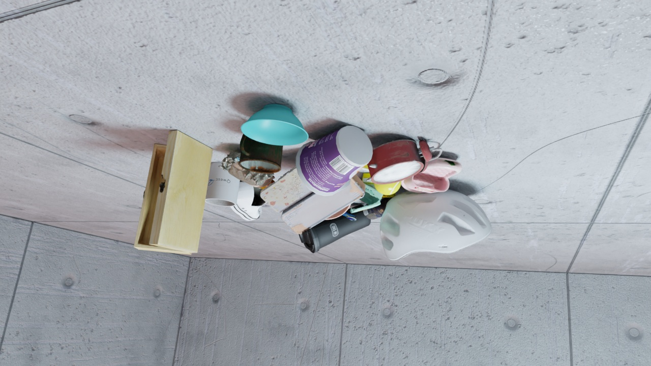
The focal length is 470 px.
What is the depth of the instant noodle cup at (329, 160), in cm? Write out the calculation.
Opposite edges: (300, 178), (371, 142)
Real size parallel to the image plane ≈ 15.8 cm
Apparent size = √((371 − 300)² + (178 − 142)²) = 80 px
Depth = focal length × real size ÷ apparent size = 470 × 15.8 ÷ 80 = 92.8 cm
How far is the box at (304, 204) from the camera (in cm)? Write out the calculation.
Opposite edges: (288, 226), (357, 176)
Real size parallel to the image plane ≈ 19.7 cm
Apparent size = √((357 − 288)² + (226 − 176)²) = 85 px
Depth = focal length × real size ÷ apparent size = 470 × 19.7 ÷ 85 = 108.9 cm
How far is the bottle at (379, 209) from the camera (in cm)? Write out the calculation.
Opposite edges: (365, 215), (391, 197)
Real size parallel to the image plane ≈ 9.5 cm
Apparent size = √((391 − 365)² + (215 − 197)²) = 32 px
Depth = focal length × real size ÷ apparent size = 470 × 9.5 ÷ 32 = 139.5 cm
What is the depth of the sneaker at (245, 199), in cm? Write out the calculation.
Opposite edges: (257, 188), (245, 220)
Real size parallel to the image plane ≈ 10.5 cm
Apparent size = √((257 − 245)² + (220 − 188)²) = 34 px
Depth = focal length × real size ÷ apparent size = 470 × 10.5 ÷ 34 = 145.1 cm
